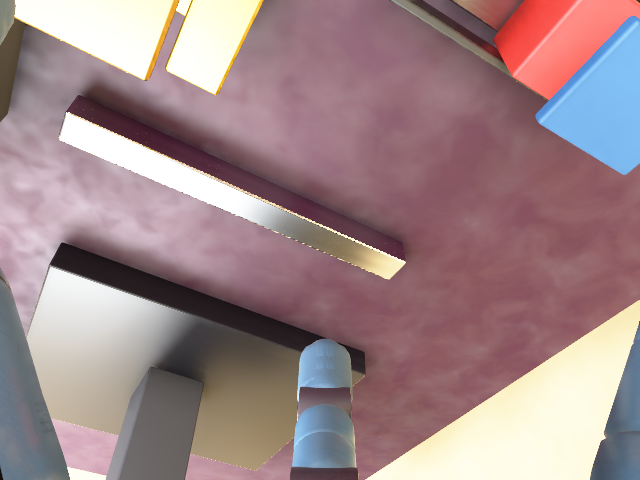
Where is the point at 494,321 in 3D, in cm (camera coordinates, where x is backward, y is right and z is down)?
(-53.9, 17.6, 8.2)

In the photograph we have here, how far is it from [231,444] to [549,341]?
0.395 metres

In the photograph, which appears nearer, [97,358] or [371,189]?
[371,189]

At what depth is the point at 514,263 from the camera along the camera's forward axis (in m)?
0.482

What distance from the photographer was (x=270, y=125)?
389 mm

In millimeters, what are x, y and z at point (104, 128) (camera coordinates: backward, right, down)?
(-364, -147, -76)

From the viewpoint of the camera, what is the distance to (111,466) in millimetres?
520

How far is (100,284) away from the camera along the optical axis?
1.527 ft

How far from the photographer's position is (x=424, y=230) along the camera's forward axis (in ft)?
1.498

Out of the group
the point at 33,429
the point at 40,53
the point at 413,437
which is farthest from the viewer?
the point at 413,437

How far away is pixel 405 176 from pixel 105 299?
0.938ft

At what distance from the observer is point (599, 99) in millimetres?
237

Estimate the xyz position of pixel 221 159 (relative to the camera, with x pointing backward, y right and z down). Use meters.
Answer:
(-0.410, -0.076, -0.062)

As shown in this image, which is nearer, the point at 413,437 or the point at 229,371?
the point at 229,371

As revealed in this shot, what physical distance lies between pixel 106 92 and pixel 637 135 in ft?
1.073

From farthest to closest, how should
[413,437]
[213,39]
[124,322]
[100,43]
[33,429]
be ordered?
[413,437] > [124,322] > [213,39] > [100,43] > [33,429]

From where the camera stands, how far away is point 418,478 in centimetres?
103.2

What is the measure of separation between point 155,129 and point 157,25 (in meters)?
0.216

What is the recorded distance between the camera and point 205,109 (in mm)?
381

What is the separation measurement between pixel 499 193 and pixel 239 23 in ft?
0.847

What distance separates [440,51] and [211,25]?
0.160 metres

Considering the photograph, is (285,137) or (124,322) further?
(124,322)

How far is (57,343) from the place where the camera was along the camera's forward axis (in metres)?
0.526
